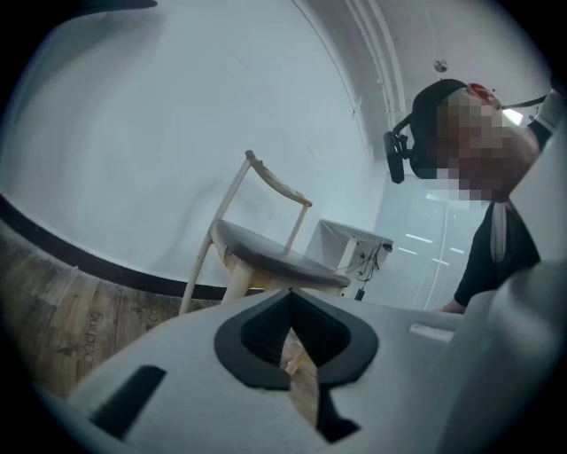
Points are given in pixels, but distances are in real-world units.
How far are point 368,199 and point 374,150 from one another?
1.060 m

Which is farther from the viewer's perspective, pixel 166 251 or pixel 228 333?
pixel 166 251

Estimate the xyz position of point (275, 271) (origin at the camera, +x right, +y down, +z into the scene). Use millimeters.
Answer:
(-15, 65, 183)

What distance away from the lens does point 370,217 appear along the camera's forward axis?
2043 millimetres

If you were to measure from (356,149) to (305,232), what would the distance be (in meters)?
1.363

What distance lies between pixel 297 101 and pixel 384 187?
86.34 inches

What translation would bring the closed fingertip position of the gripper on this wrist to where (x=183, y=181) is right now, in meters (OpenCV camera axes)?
(-0.395, -0.222, 0.310)

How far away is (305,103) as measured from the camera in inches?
28.40

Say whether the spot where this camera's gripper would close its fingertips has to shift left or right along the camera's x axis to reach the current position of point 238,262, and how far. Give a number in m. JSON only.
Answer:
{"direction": "left", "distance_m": 0.076}

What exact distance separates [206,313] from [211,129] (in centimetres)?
62.6

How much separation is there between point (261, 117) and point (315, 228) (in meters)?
0.905

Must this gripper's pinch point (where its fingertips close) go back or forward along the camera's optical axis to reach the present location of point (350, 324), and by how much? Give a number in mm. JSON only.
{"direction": "back", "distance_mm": 52}

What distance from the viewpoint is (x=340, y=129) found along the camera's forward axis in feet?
3.624

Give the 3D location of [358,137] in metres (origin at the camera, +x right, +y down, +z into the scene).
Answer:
(0.958, -1.175, 1.467)

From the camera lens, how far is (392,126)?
149.6 cm

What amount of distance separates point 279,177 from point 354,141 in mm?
1360

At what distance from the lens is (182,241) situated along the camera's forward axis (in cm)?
46.2

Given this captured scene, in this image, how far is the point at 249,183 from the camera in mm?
626

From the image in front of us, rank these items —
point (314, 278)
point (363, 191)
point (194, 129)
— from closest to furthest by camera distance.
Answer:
1. point (314, 278)
2. point (194, 129)
3. point (363, 191)

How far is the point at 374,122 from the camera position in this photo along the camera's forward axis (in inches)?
69.58

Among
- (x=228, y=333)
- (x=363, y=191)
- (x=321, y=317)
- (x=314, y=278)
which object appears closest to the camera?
(x=228, y=333)

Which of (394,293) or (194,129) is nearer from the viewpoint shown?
(194,129)

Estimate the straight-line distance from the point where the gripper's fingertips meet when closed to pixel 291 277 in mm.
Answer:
96

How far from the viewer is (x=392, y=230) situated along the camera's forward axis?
178.4 centimetres

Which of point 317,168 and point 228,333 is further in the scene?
point 317,168

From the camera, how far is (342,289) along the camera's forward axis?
366mm

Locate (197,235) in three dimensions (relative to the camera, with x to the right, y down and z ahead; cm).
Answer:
(-37.6, 4.0, 50.3)
